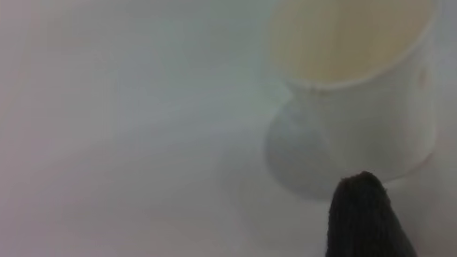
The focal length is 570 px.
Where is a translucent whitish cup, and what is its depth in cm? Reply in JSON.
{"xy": [351, 33], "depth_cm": 26.9}
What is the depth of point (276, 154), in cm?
29.8
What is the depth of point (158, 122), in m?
0.342
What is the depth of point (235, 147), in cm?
31.0
